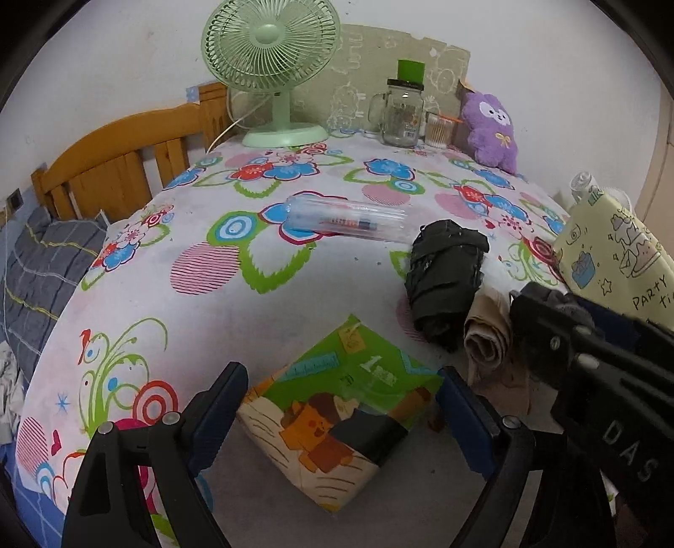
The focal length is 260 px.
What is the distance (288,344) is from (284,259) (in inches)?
2.76

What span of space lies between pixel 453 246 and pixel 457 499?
0.137 meters

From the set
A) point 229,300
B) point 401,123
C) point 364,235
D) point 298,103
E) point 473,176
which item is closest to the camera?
point 229,300

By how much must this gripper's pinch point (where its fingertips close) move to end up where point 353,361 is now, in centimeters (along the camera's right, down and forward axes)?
(0.6, -0.8, -2.7)

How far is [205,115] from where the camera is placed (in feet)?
1.415

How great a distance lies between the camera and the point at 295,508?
3.01 inches

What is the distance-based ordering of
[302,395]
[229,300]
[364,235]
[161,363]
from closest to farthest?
1. [302,395]
2. [161,363]
3. [229,300]
4. [364,235]

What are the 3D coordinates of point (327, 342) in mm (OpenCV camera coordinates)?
(-5, 20, 110)

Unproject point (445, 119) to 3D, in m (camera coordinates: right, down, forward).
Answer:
(0.222, -0.372, 0.424)

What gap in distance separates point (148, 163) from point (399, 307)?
30.38 inches

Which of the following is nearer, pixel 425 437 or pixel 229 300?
pixel 425 437

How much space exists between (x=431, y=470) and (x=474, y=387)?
4.6 cm

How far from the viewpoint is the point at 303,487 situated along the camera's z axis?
7.0 cm

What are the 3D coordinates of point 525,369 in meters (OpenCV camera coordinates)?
(0.104, 0.042, 0.113)

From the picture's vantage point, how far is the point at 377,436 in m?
0.083

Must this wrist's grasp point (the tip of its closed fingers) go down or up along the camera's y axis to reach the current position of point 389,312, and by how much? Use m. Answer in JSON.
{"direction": "up", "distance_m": 0.024}

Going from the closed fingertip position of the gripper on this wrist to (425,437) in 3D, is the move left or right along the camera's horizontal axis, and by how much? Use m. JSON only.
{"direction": "right", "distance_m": 0.039}

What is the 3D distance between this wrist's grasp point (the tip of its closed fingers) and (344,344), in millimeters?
26

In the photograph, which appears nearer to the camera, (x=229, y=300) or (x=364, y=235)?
(x=229, y=300)

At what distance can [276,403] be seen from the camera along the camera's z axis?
9.2 cm

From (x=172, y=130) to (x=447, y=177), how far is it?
2.062 feet

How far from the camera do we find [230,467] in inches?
3.36

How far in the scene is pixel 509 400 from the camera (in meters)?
0.104

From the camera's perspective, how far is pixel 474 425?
70 millimetres

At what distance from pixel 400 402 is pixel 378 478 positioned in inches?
1.43

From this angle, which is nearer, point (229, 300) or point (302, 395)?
point (302, 395)

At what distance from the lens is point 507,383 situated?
109 mm
